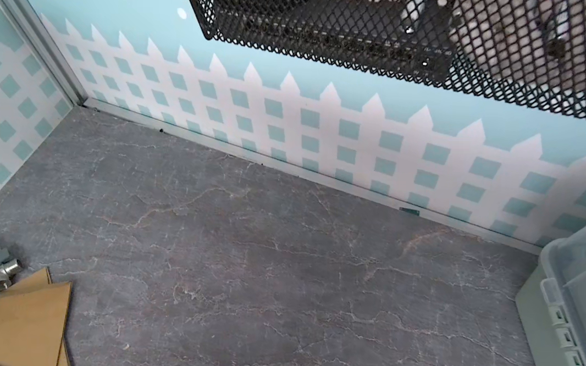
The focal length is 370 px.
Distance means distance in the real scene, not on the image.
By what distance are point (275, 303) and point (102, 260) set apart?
28.2 centimetres

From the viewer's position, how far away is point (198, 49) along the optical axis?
1.856ft

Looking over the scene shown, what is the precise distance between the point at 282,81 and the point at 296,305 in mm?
294

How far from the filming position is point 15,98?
0.687 metres

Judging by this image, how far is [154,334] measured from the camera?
47.9cm

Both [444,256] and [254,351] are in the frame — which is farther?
[444,256]

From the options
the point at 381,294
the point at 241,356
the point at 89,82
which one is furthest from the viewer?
the point at 89,82

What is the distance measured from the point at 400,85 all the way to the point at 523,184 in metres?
0.198

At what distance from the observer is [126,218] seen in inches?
23.26

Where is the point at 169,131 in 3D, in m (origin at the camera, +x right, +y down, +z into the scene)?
(-0.244, -0.091, 0.719)

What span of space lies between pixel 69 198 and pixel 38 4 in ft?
1.037

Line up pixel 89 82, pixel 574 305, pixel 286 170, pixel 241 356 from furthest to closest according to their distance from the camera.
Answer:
pixel 89 82
pixel 286 170
pixel 241 356
pixel 574 305

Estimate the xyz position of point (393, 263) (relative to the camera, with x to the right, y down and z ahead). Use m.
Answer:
(0.140, 0.108, 0.522)

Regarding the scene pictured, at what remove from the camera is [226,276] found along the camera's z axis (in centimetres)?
52.2

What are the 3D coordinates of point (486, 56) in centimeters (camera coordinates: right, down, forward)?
(10.6, -6.4, 22.1)

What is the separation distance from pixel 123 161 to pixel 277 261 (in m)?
0.346

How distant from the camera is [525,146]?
0.453 meters

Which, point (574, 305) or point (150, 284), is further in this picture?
point (150, 284)

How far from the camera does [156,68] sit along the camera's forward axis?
0.638m

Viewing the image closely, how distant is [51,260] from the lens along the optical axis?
554 millimetres

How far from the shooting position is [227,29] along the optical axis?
10.96 inches

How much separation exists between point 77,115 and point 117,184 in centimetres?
21.8
